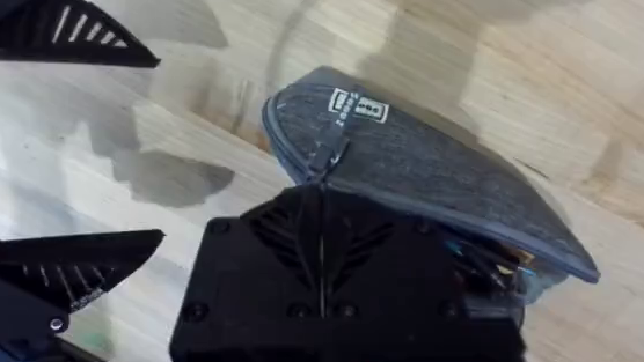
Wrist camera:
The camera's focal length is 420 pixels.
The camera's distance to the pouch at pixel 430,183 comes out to 24 cm.
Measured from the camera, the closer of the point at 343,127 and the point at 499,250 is the point at 343,127.
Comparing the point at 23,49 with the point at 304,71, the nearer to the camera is the point at 23,49.
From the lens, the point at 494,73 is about 29 cm away.
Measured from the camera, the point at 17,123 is 36 cm away.
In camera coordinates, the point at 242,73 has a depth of 32 cm.
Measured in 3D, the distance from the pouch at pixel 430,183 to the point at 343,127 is 6 cm.
